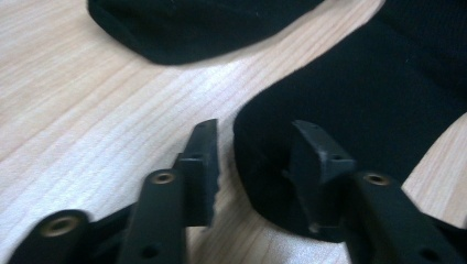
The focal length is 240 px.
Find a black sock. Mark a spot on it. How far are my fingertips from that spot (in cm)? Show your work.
Where the fingertips would meet: pixel (253, 148), depth ≈ 11.4 cm
Black sock: pixel (380, 90), depth ≈ 14.1 cm
Ahead = object depth - fingertip depth = 14.1 - 11.4 = 2.7 cm
Right of the fingertips ≈ 7.7 cm
Down from the fingertips ≈ -3.2 cm
Distance = √(ahead² + right² + down²) = √(2.7² + 7.7² + (-3.2)²) = 8.8 cm
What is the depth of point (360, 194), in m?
0.063
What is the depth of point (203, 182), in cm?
7.1
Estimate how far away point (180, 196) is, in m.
0.061
